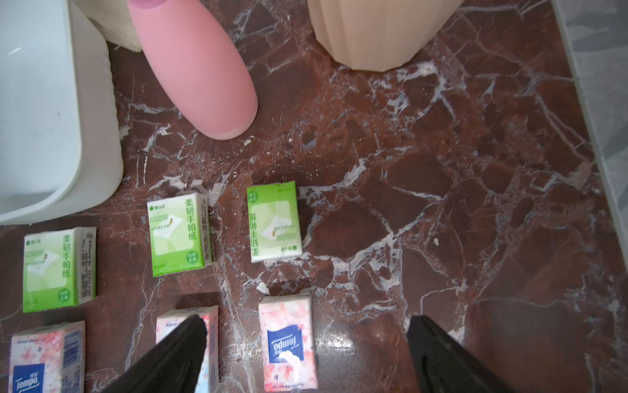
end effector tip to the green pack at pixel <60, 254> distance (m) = 0.28
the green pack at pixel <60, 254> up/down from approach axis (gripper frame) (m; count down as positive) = 0.06
